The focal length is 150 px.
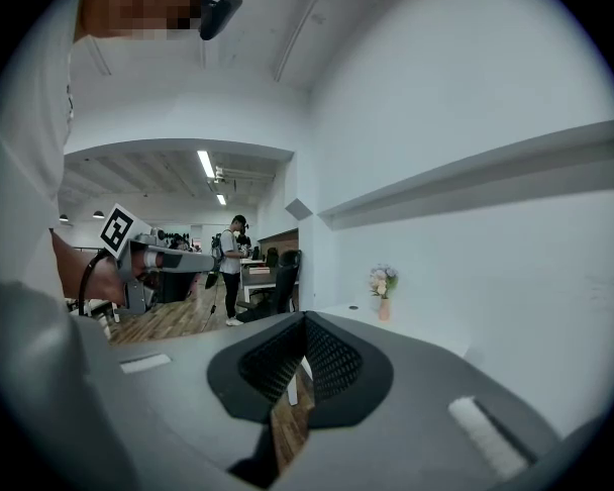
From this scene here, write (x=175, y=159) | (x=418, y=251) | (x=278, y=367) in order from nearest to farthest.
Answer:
(x=278, y=367) → (x=418, y=251) → (x=175, y=159)

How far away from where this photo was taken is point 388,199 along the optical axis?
85.4 cm

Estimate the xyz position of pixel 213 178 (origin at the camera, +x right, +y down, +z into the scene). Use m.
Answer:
(-2.470, -1.755, 3.442)

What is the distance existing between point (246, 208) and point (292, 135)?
4.796 metres

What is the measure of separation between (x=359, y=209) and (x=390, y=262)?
1.532 feet

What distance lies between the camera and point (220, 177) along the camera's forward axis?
3423 millimetres

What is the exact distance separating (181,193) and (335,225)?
6381 millimetres

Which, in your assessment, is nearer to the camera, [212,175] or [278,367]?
[278,367]

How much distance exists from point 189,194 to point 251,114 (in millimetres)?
5362

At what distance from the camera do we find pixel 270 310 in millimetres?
1488

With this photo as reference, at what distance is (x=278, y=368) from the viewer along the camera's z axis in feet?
0.263

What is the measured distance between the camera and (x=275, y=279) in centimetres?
209.0

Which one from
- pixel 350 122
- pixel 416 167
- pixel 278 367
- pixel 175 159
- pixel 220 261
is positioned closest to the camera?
pixel 278 367

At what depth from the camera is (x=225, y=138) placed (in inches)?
46.67

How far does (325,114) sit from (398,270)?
149.9cm

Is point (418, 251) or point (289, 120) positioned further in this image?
point (289, 120)

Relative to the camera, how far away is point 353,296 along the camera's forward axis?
1164 millimetres

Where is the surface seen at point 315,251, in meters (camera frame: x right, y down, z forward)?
(0.079, 0.052, 1.401)

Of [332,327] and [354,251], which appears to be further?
[354,251]

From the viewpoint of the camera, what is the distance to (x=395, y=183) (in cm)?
63.2

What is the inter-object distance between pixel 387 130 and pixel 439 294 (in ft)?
2.828

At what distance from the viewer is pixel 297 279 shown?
182.8 centimetres

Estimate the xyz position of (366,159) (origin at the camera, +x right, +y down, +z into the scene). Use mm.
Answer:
(351, -510, 791)
